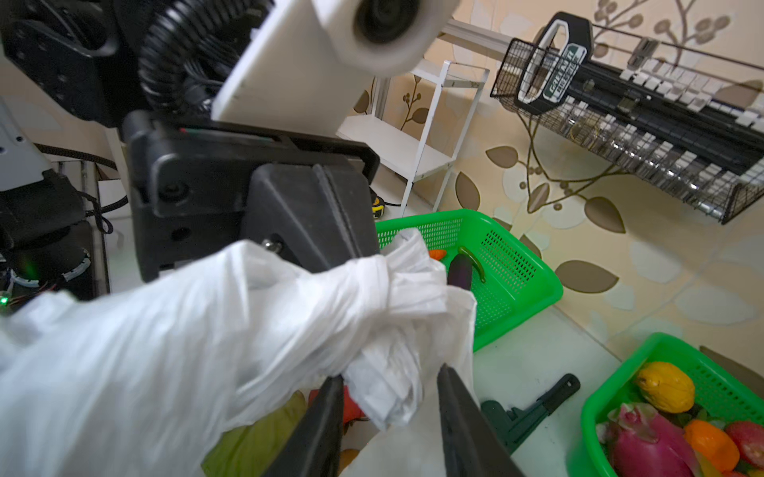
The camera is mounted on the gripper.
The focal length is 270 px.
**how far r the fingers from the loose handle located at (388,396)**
Approx. 0.6 inches.

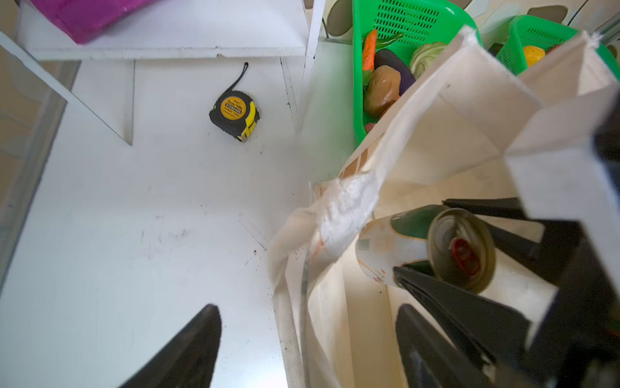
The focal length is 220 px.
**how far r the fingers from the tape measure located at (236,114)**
Approx. 13.5 inches.

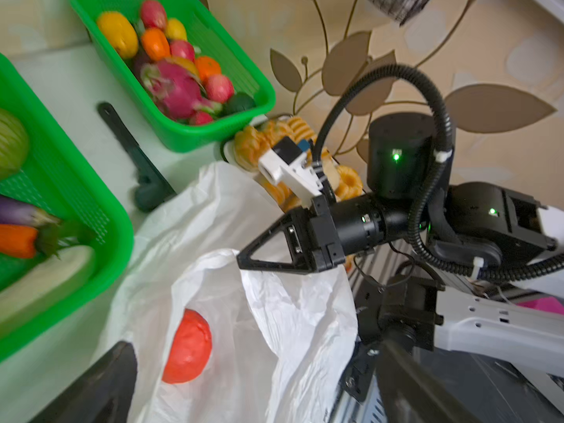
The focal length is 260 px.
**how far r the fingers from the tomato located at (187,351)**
Approx. 8.9 inches.

